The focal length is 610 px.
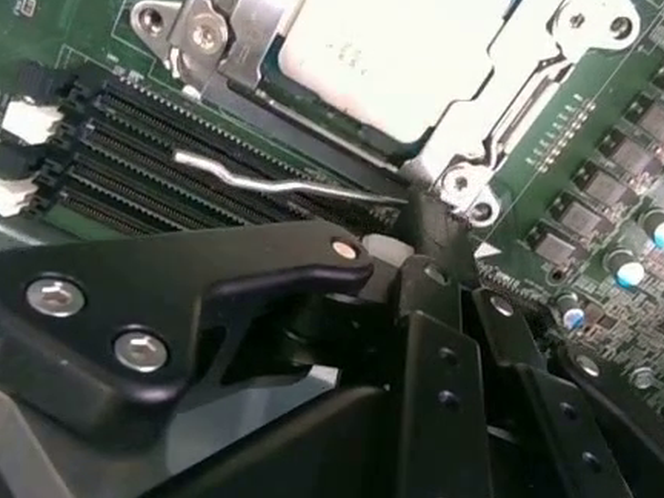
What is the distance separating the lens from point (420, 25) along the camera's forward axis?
0.136 metres

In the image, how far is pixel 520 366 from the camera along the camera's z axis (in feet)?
0.331

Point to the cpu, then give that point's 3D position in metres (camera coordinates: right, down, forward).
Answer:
(394, 22), at (0.014, -0.051, 0.136)

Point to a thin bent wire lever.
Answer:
[254, 185]

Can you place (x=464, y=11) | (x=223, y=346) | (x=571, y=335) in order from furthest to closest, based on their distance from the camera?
(x=571, y=335)
(x=464, y=11)
(x=223, y=346)

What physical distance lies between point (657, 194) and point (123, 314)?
14.5 cm

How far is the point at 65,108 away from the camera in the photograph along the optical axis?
143mm

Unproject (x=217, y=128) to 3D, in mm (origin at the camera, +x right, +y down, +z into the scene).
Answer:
(-28, -30, 156)

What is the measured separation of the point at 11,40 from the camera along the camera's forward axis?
0.148m

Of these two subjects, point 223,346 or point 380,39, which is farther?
point 380,39

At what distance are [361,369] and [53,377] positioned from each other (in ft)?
0.190

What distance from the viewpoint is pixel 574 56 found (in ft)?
0.459

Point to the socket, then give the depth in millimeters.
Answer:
(540, 43), 138 millimeters

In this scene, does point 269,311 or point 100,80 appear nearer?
point 269,311

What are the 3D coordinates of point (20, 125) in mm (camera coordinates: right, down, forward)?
(-68, -27, 139)

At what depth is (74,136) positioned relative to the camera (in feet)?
0.494

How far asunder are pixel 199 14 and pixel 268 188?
44 mm

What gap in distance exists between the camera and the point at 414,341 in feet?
0.306

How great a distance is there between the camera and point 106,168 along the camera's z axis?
160 mm

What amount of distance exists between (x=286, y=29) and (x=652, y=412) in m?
0.110
